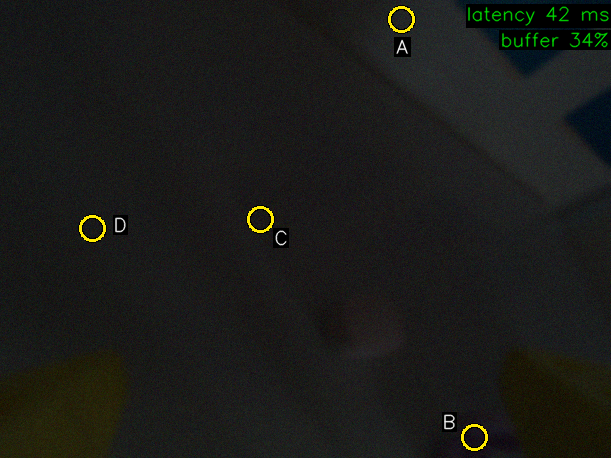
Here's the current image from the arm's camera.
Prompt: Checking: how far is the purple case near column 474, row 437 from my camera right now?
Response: 26.8cm

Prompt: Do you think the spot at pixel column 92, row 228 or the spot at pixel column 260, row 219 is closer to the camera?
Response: the spot at pixel column 92, row 228

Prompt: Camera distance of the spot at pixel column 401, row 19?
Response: 50.5cm

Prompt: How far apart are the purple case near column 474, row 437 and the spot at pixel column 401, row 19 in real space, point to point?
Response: 49.5cm

